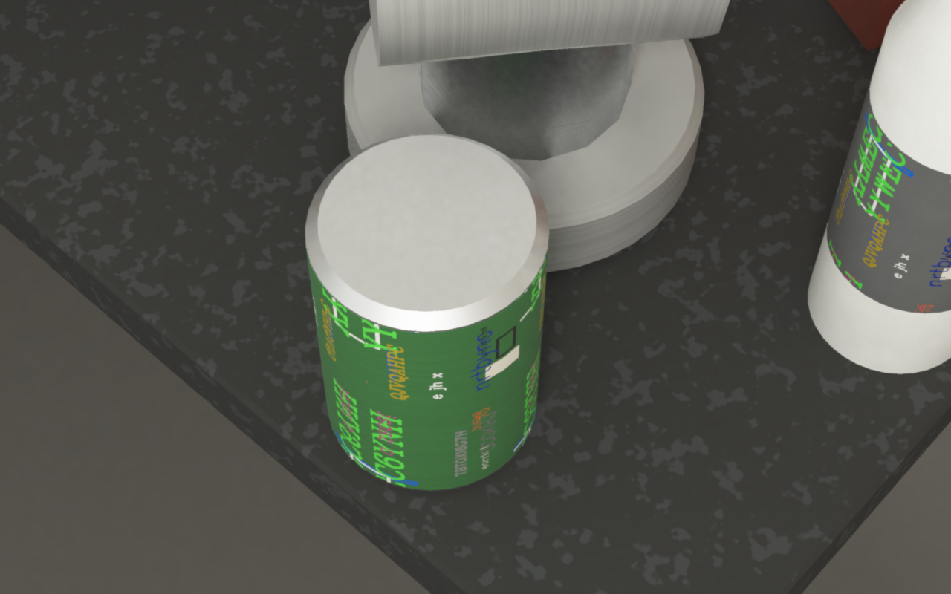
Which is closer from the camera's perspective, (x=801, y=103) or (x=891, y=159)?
(x=891, y=159)

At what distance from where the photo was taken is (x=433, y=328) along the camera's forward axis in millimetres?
495

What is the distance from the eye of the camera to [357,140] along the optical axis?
0.63 meters

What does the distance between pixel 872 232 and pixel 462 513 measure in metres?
0.17

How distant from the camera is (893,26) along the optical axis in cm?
51.4

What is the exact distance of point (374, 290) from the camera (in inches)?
19.60

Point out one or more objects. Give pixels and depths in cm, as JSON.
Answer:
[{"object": "can", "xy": [429, 307], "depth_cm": 49.5}]

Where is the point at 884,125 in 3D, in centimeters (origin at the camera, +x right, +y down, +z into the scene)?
(12.6, -5.3, 52.4)

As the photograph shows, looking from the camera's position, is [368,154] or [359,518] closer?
[368,154]

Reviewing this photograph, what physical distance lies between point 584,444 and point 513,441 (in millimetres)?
31

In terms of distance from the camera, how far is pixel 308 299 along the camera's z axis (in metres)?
0.63

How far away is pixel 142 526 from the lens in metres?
1.53

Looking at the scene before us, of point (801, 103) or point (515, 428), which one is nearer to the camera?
point (515, 428)

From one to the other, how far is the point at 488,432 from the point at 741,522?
0.10m

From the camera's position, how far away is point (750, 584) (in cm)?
56.6

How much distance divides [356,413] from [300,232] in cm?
11.5

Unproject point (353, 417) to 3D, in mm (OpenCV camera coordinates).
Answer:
(-40, 40, 557)

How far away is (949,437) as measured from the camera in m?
1.58
